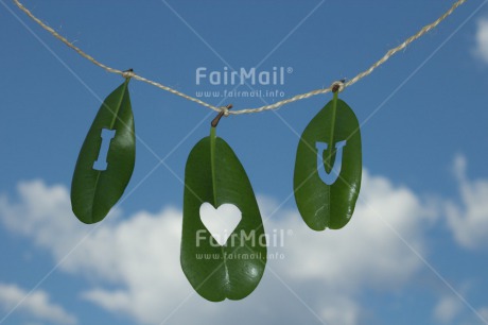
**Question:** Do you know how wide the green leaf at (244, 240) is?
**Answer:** Approximately 0.045m.

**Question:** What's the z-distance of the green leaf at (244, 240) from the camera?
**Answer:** Approximately 0.528m.

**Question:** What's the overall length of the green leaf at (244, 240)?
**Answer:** Approximately 0.097m.

